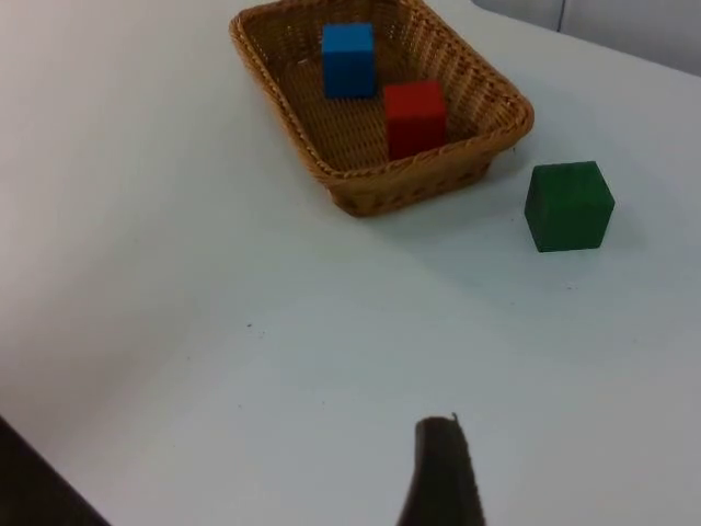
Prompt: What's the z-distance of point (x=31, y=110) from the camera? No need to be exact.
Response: about 70 cm

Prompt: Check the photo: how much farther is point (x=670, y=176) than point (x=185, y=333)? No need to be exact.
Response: about 9 cm

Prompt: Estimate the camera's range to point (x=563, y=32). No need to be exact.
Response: about 78 cm

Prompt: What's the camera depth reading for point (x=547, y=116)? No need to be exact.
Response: about 65 cm

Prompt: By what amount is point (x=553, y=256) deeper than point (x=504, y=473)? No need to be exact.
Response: about 12 cm

